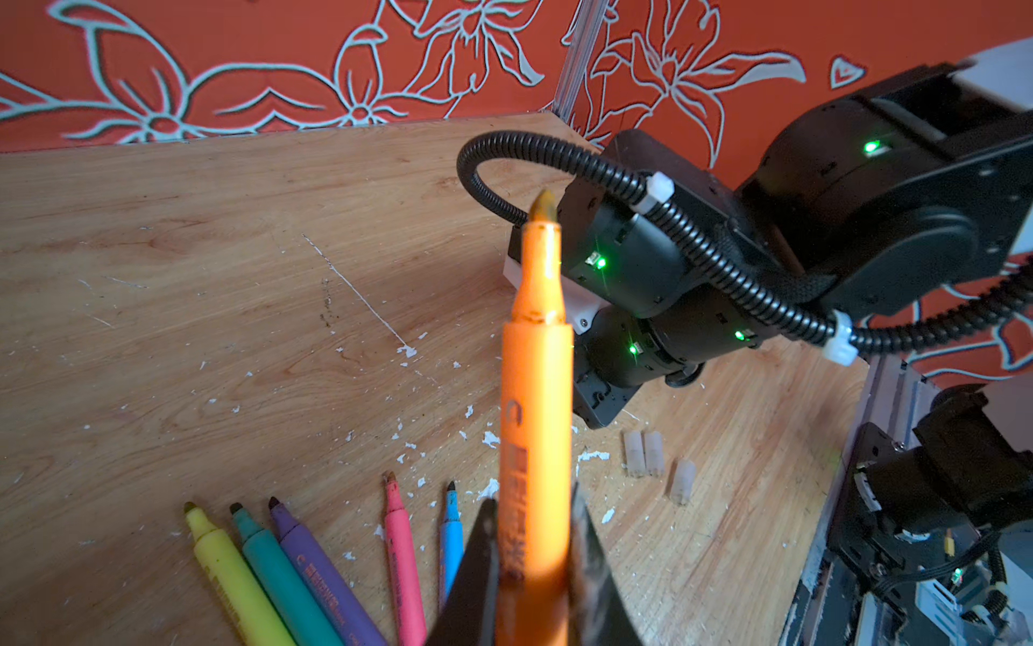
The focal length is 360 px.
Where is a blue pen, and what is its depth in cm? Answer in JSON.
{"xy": [450, 526], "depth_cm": 24.6}
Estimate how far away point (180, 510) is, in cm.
22.2
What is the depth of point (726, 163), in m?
0.65
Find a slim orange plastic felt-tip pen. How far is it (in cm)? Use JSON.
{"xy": [536, 335], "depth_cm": 7.4}
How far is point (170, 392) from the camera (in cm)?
25.9
